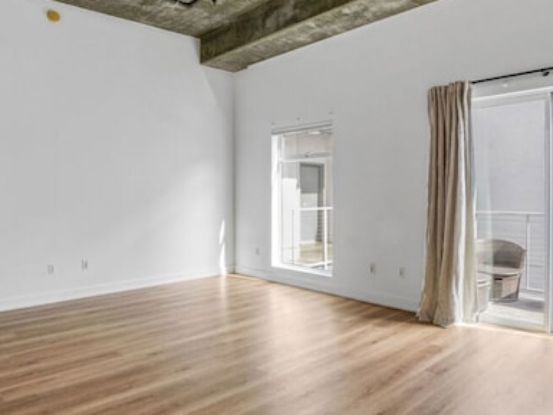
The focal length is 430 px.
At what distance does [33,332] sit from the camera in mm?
4250

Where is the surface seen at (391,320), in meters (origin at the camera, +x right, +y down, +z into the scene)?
(1.19, 1.16, 4.46)

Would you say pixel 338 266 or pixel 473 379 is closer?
pixel 473 379

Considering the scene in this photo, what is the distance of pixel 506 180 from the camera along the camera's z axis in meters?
4.18

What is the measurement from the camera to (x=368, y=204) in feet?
17.2

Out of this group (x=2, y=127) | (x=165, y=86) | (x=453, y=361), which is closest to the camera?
(x=453, y=361)

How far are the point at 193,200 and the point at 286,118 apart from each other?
73.9 inches

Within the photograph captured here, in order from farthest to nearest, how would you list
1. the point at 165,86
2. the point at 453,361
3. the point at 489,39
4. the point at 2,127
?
1. the point at 165,86
2. the point at 2,127
3. the point at 489,39
4. the point at 453,361

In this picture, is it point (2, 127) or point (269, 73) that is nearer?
point (2, 127)

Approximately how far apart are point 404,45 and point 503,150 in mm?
1607

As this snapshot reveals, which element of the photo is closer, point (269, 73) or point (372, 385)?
point (372, 385)

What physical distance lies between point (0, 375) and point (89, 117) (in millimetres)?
3358

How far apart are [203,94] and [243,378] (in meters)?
4.74

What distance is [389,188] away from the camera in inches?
197

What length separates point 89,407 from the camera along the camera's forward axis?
2777mm

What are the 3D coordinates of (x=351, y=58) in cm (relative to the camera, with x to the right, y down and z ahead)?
(94, -188, 535)

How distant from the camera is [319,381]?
3062mm

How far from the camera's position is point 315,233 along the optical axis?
7042 millimetres

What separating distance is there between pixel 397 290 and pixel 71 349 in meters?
3.33

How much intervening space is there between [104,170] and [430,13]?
14.4 feet

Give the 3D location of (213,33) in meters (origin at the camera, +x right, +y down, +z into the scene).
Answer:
(-0.91, -2.53, 6.26)

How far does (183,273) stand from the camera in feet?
21.5

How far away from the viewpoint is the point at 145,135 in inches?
241
